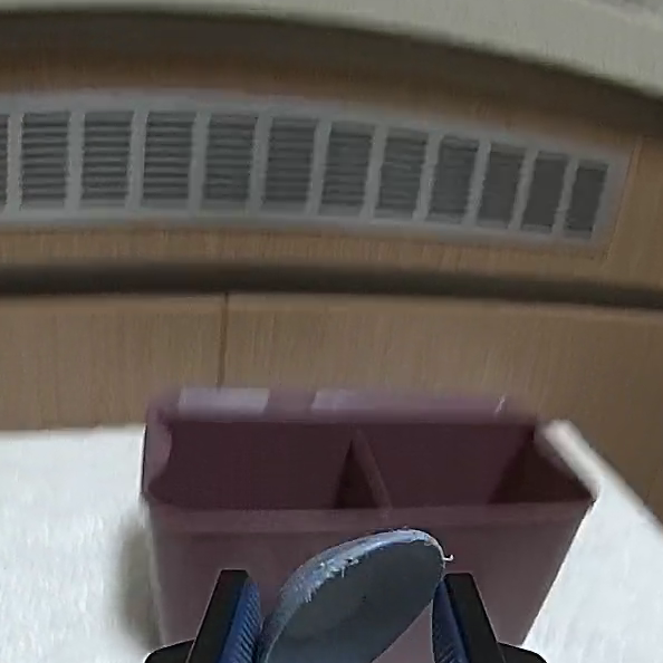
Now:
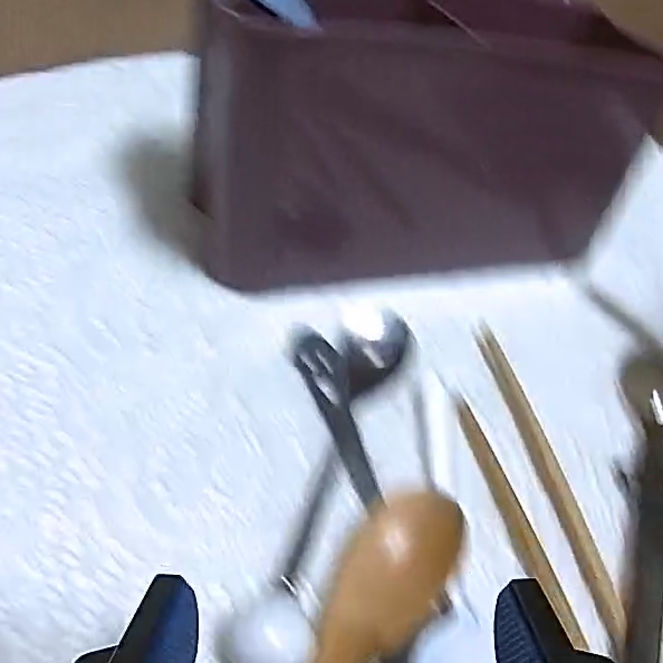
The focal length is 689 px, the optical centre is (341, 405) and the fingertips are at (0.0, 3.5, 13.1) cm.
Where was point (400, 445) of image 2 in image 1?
out of view
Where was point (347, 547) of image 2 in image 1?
out of view
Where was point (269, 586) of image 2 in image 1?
out of view
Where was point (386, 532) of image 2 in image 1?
out of view
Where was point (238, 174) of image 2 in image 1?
[170, 614]
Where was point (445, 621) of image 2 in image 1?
out of view
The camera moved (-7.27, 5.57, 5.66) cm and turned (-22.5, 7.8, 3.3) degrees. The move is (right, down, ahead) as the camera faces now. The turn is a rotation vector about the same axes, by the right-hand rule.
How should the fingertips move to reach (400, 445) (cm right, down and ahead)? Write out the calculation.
In image 1: out of view, so can't triangulate
Estimated depth: about 21.9 cm
Right of the camera = (x - centre x) * depth / focal length = (400 - 341) * 21.9 / 689 = 1.9 cm
Down from the camera = (y - centre y) * depth / focal length = (445 - 405) * 21.9 / 689 = 1.3 cm
Offset = (right, down, depth) - fingertips = (1.9, 1.3, 21.9) - (0.0, 3.5, 13.1) = (1.9, -2.2, 8.8) cm
Between the fingers? no
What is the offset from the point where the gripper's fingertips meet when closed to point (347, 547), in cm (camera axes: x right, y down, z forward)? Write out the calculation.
In image 1: out of view, so can't triangulate
Estimated depth: about 18.3 cm
Right of the camera = (x - centre x) * depth / focal length = (347 - 341) * 18.3 / 689 = 0.2 cm
Down from the camera = (y - centre y) * depth / focal length = (547 - 405) * 18.3 / 689 = 3.8 cm
Offset = (right, down, depth) - fingertips = (0.2, 3.8, 18.3) - (0.0, 3.5, 13.1) = (0.2, 0.3, 5.2) cm
Between the fingers? no
